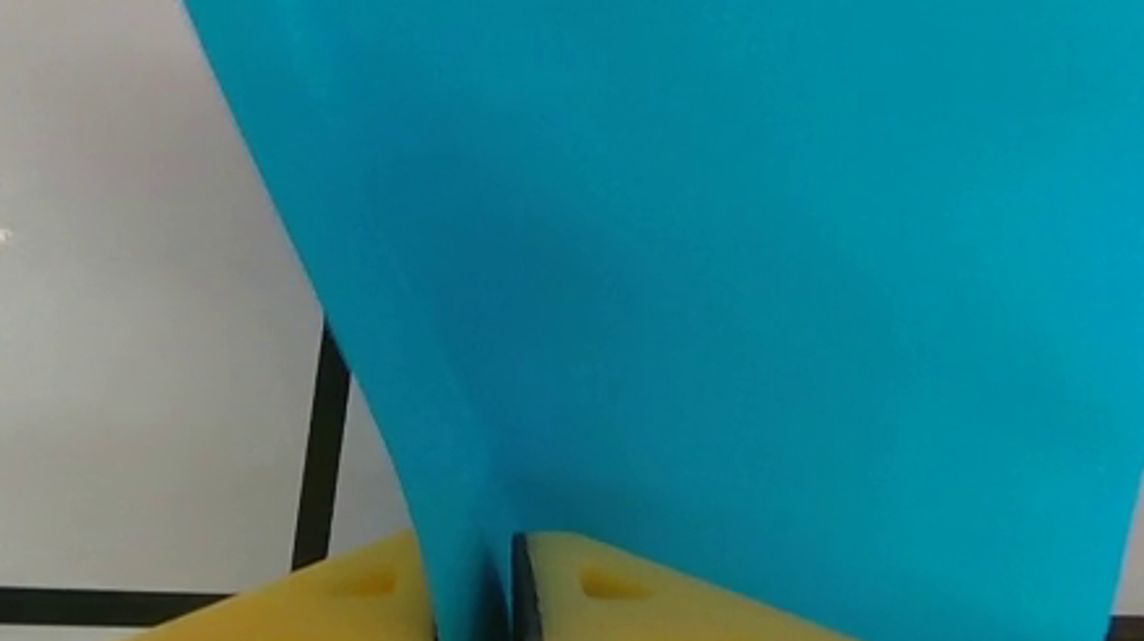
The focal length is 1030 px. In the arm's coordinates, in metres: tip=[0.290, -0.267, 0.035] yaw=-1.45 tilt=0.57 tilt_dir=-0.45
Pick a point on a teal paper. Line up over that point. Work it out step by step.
Teal paper: at (743, 274)
Going straight down, the gripper lands at: (413, 496)
Gap right in the picture: about 0.042 m
Gap up in the picture: about 0.025 m
Picture right, in the arm's axes = (cos(yaw), sin(yaw)) = (cos(-1.45), sin(-1.45)) = (0.121, -0.993)
Picture up, in the arm's axes = (-sin(yaw), cos(yaw)) = (0.993, 0.121)
Move = gap right * picture right + gap up * picture up = 0.042 * (0.121, -0.993) + 0.025 * (0.993, 0.121) = (0.030, -0.039) m
New position = tip + move = (0.290, -0.267) + (0.030, -0.039) = (0.320, -0.306) m
Length of the move = sqrt(0.030^2 + (-0.039)^2) = 0.049 m
Lined up already (within 0.02 m)? 0.049 >= 0.02, so no
